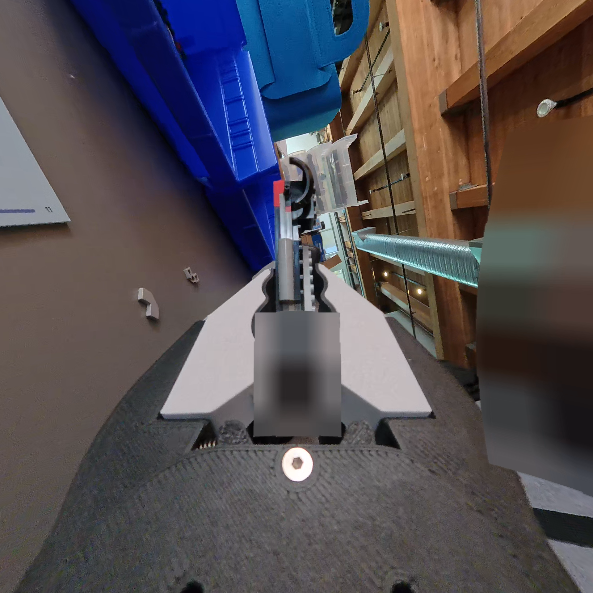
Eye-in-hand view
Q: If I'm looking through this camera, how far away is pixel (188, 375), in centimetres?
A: 7.3cm
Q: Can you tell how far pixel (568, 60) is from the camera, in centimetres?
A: 203.9cm
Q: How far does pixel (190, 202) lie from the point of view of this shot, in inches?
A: 10.8in
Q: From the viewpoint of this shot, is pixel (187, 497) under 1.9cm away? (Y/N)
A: N
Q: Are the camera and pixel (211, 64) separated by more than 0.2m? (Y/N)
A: Y
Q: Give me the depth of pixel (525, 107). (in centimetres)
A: 246.7cm
